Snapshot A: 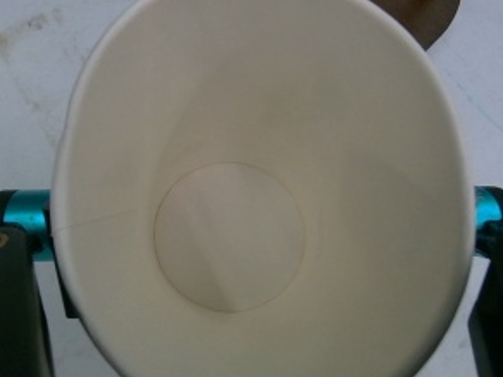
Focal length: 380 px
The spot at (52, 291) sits 11.2 centimetres from the camera.
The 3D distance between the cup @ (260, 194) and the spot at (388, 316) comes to 5.1 centimetres.
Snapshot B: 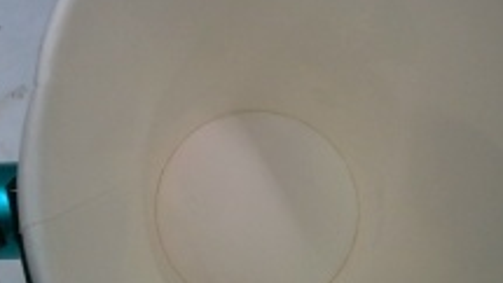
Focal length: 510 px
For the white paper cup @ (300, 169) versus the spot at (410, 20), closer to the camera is the spot at (410, 20).
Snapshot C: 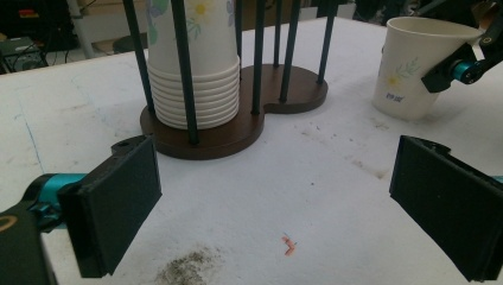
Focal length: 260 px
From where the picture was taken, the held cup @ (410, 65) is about 22.4 centimetres away.
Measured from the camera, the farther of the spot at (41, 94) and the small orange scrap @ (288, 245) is the spot at (41, 94).
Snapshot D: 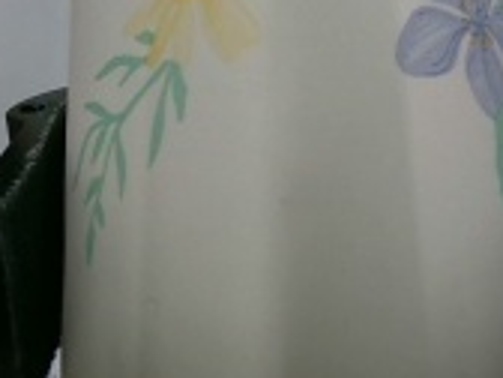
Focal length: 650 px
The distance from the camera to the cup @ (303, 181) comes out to 6.6 centimetres.
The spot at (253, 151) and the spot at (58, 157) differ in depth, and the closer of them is the spot at (253, 151).
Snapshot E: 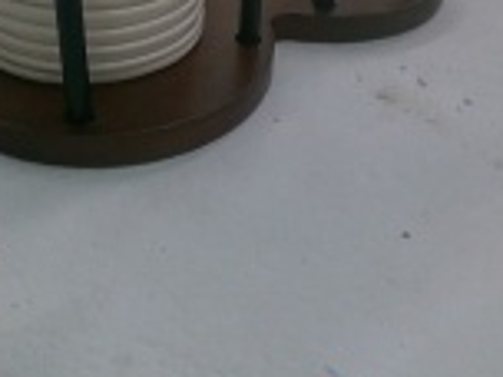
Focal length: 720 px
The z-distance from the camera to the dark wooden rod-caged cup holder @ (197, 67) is 21.6 centimetres.
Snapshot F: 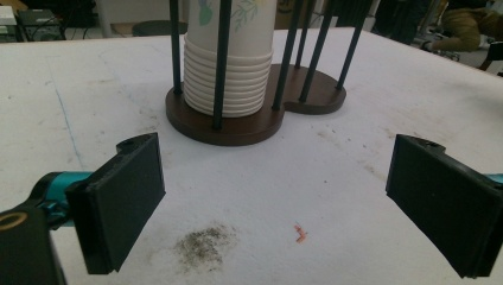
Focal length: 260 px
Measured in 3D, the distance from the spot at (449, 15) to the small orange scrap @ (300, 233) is 365.4 centimetres.
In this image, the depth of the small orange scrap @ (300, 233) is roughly 14.7 centimetres.
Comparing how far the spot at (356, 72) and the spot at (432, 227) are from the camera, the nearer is the spot at (432, 227).
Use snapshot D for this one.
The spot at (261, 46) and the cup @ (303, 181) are 1.5 centimetres apart.
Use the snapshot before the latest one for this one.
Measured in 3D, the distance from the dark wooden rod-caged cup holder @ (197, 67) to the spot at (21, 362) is 10.3 centimetres.
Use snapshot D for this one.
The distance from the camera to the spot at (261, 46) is 6.9 centimetres.
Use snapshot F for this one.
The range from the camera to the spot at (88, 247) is 6.4 centimetres.
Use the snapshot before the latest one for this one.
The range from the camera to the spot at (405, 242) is 18.0 centimetres.
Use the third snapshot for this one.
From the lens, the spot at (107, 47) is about 162.0 centimetres away.
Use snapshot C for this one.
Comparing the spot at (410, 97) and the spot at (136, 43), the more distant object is the spot at (410, 97).
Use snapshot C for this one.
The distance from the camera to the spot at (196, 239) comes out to 13.9 centimetres.
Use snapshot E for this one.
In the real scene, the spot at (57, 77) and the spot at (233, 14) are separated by 6.9 centimetres, point to point.
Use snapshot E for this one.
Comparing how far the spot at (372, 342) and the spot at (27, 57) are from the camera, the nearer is the spot at (372, 342).
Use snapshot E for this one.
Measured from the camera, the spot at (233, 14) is 24.1 centimetres away.
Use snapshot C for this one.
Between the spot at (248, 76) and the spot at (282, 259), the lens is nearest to the spot at (282, 259).
